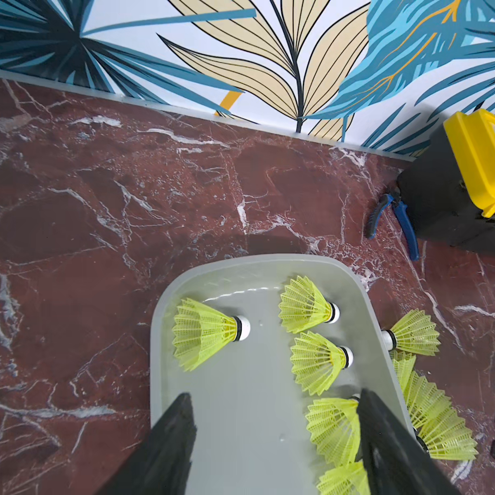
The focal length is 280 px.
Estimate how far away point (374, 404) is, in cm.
8.5
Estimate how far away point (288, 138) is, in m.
0.51
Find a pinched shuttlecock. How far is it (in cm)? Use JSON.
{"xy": [319, 358], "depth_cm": 33.2}
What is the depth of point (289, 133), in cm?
53.3
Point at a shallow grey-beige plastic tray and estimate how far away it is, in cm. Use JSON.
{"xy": [253, 454], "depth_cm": 28.7}
